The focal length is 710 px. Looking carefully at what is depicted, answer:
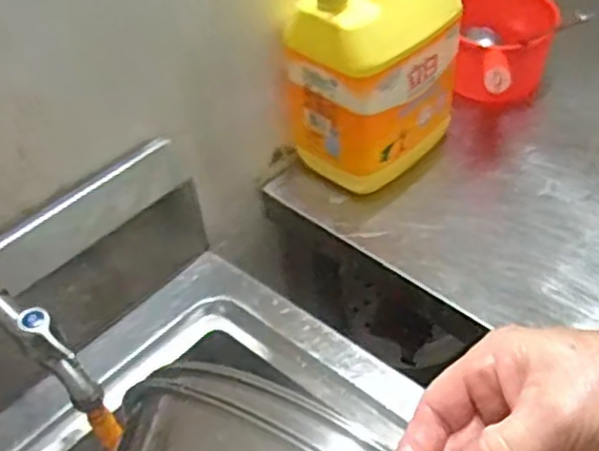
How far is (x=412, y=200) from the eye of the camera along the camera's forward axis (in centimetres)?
89.5

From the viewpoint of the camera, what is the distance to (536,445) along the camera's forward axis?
0.894 feet

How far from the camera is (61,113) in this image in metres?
0.70

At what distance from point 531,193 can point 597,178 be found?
105 millimetres

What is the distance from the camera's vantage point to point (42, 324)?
0.52m

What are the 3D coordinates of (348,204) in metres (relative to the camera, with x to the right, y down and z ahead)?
(0.064, -0.025, 0.899)

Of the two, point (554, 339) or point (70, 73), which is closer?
point (554, 339)

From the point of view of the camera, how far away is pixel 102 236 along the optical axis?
2.451ft

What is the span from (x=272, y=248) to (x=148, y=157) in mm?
255

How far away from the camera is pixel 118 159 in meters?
0.75

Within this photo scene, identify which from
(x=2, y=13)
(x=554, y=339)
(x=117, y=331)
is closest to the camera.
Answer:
(x=554, y=339)

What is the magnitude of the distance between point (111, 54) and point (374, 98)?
274 mm

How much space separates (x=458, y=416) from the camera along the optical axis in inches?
12.17

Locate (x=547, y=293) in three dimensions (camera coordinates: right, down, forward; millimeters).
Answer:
(276, 75, 759)

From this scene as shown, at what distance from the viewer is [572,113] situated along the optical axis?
0.98 metres

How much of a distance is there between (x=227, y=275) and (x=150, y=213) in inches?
4.35

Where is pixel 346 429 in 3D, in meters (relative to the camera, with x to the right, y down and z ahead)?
(0.022, 0.094, 0.321)

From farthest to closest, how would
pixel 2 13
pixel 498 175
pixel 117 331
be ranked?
pixel 498 175
pixel 117 331
pixel 2 13

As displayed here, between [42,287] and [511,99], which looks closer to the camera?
[42,287]

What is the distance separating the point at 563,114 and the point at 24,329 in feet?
2.49

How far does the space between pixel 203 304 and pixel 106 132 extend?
8.15 inches

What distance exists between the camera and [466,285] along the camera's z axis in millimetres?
777

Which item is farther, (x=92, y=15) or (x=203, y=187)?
(x=203, y=187)
